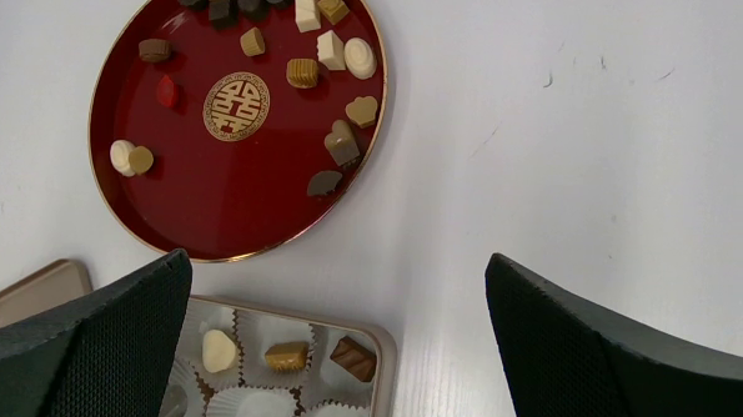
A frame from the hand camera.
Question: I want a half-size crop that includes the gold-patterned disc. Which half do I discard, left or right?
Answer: right

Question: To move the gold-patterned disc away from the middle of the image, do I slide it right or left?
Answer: left

